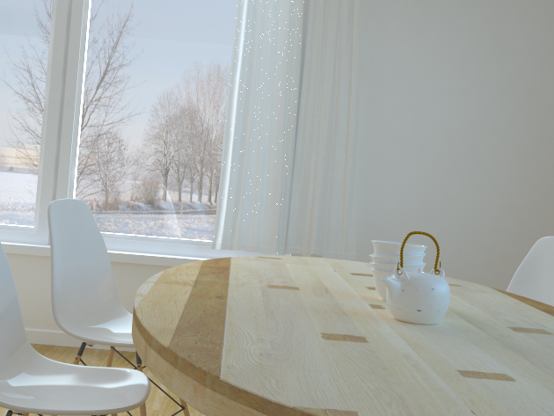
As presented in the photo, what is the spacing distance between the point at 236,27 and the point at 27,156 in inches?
55.0

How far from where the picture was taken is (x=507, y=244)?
4435 millimetres

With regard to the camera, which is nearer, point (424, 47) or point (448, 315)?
point (448, 315)

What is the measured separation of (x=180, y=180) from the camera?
442 centimetres

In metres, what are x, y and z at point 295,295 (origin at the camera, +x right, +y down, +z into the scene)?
(0.05, 0.23, 2.10)

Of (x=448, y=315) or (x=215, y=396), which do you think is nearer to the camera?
(x=215, y=396)

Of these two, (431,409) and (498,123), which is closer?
(431,409)

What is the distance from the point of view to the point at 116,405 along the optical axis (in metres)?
1.84

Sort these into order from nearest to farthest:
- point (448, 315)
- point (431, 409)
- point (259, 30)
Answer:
1. point (431, 409)
2. point (448, 315)
3. point (259, 30)

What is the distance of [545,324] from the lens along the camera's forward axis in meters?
1.99

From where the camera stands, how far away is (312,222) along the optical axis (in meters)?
4.28

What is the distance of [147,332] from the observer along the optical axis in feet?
4.91

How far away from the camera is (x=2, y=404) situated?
175 centimetres

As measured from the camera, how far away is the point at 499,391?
1.28 metres

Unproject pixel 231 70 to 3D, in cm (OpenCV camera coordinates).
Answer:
(-25, -77, 430)

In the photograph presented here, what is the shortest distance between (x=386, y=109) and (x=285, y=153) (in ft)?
2.08

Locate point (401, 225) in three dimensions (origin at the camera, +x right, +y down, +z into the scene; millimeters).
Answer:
(691, 95, 4402)

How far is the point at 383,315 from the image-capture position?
6.28 feet

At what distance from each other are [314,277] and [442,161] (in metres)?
2.10

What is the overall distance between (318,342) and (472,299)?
94 centimetres

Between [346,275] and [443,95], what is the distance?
2.06 m

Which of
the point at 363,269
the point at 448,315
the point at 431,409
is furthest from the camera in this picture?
the point at 363,269

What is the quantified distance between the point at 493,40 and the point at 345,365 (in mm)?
3429
